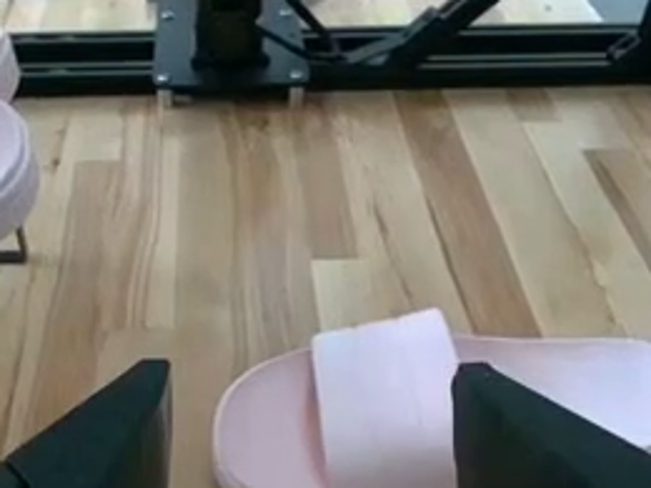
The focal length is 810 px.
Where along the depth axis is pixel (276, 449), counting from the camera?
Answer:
Looks like 39.7 cm.
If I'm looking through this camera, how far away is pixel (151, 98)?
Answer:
67.2 cm, roughly.
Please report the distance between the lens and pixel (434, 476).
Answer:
The depth is 37.8 cm.
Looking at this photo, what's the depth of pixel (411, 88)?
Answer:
Around 70.6 cm.
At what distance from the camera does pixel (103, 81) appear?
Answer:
Roughly 66.4 cm from the viewpoint.
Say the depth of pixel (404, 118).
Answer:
67.3 cm.
